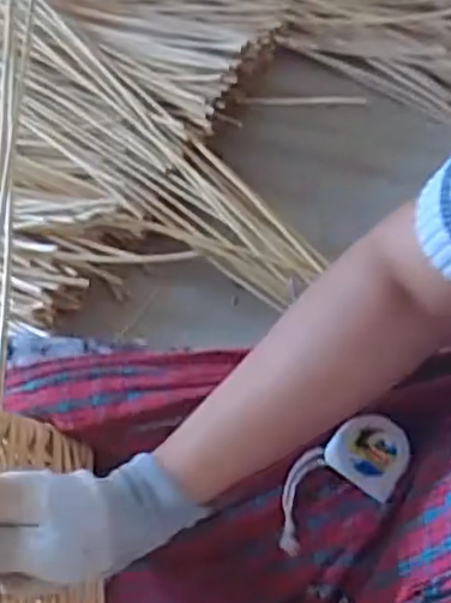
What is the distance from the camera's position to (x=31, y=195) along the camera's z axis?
1039mm

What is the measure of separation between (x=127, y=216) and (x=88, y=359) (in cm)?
48.9

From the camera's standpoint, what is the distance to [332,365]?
1.577ft

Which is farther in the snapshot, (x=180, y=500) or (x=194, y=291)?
(x=194, y=291)

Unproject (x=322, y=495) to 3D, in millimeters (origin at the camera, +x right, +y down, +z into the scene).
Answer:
(69, 138, 549)

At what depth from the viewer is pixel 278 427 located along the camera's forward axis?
482 mm

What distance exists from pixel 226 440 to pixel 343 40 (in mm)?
939

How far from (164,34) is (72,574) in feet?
3.08

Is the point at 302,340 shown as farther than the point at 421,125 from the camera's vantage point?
No

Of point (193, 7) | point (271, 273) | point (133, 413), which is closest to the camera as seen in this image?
point (133, 413)

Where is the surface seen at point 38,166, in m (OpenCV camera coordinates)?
(-0.260, -0.188, 1.068)

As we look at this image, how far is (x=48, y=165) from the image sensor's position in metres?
1.07

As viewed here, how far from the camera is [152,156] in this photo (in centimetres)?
106.0

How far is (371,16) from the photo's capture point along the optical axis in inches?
49.64

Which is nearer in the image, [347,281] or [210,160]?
[347,281]

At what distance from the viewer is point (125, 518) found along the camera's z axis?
0.43 m

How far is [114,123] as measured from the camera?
108.2 centimetres

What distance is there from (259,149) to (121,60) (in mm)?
243

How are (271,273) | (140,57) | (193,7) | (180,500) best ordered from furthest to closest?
(193,7), (140,57), (271,273), (180,500)

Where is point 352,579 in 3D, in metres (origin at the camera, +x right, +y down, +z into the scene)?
(0.087, 0.191, 0.528)

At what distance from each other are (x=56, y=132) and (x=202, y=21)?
1.119ft

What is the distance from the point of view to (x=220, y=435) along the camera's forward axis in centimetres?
47.8

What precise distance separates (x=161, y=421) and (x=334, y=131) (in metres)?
0.77
